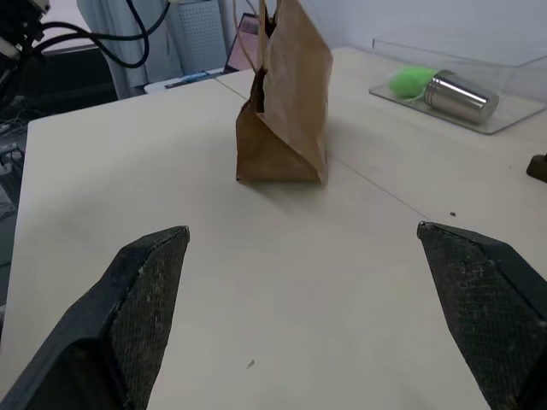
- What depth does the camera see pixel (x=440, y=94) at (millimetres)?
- 488 millimeters
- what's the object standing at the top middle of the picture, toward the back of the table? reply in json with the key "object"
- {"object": "brown paper bag"}
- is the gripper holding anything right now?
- no, it's empty
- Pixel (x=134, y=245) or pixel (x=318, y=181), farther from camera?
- pixel (x=318, y=181)
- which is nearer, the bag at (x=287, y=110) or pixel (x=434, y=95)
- the bag at (x=287, y=110)
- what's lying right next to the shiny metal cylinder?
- a bright green object
